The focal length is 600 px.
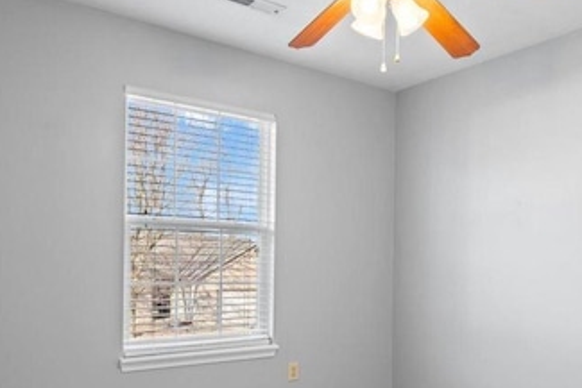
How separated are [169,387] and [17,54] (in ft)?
6.15

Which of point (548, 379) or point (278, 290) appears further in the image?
point (278, 290)

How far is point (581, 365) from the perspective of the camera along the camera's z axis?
115 inches

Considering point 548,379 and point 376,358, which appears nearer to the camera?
point 548,379

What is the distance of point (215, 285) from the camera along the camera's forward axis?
12.3 ft

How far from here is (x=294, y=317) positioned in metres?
3.95

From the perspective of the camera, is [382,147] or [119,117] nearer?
[119,117]

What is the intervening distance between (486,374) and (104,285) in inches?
88.7

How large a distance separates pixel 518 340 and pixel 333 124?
1.91m

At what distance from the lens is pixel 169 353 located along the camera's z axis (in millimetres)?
3510

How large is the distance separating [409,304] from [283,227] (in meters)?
1.08

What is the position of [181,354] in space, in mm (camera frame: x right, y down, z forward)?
(-606, 926, 3538)

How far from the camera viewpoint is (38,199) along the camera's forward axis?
3.25 m

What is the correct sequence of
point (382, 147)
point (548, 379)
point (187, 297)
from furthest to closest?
point (382, 147)
point (187, 297)
point (548, 379)

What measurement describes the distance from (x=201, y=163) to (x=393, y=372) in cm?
203

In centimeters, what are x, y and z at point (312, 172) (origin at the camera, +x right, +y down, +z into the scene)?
(16, -14, 410)

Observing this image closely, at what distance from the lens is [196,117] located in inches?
148

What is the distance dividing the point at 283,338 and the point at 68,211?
4.82ft

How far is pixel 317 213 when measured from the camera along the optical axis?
409 cm

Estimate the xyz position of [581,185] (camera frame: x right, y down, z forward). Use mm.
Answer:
(1560, -57, 3038)

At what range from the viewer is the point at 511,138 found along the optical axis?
11.5 ft

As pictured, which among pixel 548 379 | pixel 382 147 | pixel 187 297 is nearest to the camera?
pixel 548 379

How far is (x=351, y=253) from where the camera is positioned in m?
4.21
